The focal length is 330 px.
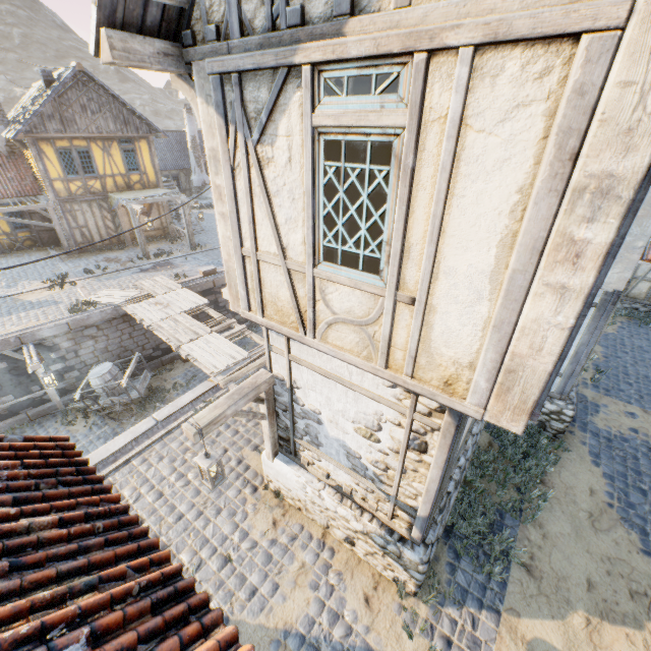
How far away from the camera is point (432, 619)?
4980mm

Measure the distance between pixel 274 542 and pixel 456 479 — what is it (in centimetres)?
349

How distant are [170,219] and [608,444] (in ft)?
78.1

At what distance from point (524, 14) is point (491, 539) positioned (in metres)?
7.15

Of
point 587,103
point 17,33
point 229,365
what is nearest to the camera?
point 587,103

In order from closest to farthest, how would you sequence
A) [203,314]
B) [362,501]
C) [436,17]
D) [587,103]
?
[587,103], [436,17], [362,501], [203,314]

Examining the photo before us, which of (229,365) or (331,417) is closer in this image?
(331,417)

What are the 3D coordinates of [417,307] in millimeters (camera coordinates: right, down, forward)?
(865, -167, 3059)

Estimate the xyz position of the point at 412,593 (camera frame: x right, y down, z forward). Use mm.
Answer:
(1385, 4268, 5184)

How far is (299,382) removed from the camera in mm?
5086

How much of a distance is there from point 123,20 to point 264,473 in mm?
6913

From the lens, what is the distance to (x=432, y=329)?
122 inches

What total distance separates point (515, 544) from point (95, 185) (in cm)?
2370

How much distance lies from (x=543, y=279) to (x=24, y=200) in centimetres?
2395

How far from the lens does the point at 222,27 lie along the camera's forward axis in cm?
322

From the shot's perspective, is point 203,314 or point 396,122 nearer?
point 396,122

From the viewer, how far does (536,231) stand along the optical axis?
7.43ft

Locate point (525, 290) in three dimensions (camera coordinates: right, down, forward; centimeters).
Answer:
(151, -27, 246)

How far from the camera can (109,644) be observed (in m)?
2.07

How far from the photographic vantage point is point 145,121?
18.1m

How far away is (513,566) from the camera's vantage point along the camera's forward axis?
5.61 meters

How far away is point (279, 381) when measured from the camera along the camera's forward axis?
5418 mm

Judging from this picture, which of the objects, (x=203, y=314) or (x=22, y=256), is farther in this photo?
(x=22, y=256)
